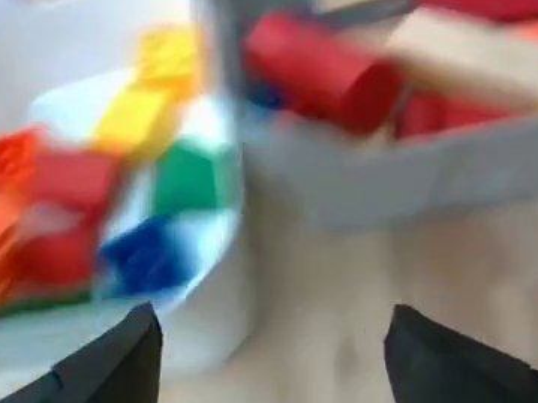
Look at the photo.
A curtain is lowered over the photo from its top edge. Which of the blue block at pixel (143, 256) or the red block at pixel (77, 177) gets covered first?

the red block

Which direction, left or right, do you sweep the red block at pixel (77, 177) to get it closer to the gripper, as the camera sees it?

right

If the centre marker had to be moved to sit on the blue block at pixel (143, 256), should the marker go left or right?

left

